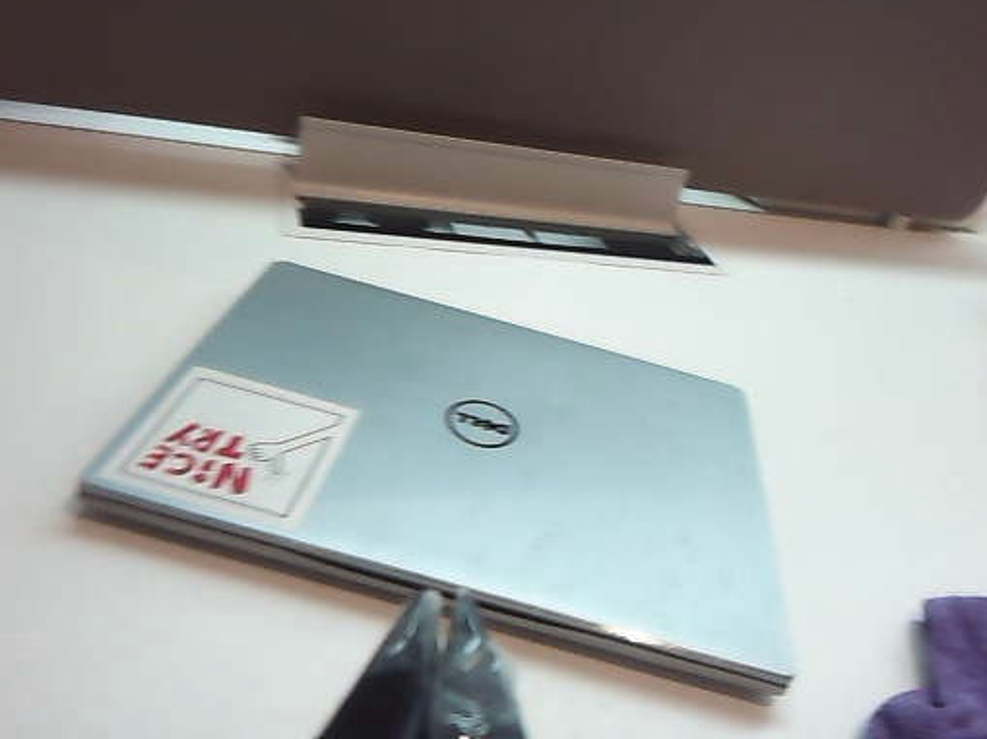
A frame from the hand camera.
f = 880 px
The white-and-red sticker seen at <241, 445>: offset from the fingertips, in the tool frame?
left: 5.2 in; down: 7.8 in; forward: 10.5 in

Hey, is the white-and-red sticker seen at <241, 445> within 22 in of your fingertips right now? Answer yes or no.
yes

